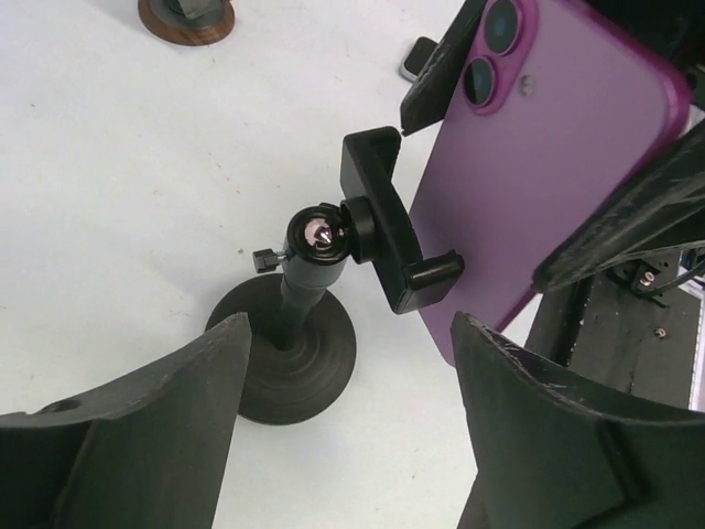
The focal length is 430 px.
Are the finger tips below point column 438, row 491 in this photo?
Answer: No.
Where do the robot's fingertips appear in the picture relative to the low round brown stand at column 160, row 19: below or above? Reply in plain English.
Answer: In the picture, the robot's fingertips are below the low round brown stand at column 160, row 19.
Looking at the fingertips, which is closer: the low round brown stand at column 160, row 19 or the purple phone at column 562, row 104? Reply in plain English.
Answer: My pick is the purple phone.
